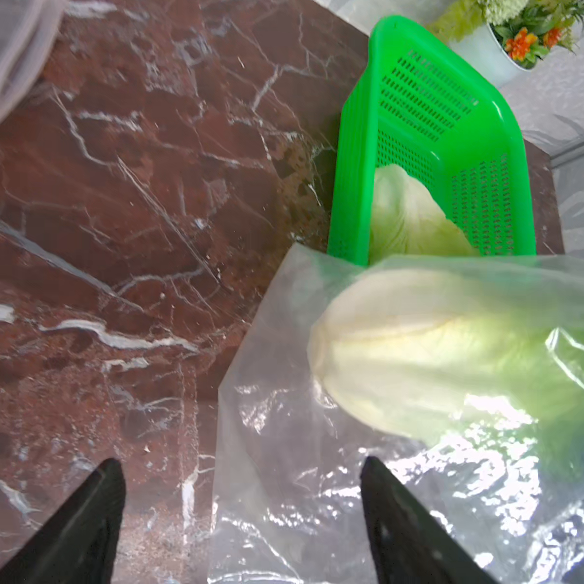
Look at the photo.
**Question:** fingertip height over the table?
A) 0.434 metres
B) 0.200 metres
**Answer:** B

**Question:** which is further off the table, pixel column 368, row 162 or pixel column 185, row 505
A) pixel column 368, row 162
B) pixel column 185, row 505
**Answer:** A

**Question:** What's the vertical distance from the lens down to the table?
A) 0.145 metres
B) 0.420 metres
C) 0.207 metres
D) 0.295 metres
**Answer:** D

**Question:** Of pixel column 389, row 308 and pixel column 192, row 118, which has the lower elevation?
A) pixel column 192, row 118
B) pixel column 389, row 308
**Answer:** A

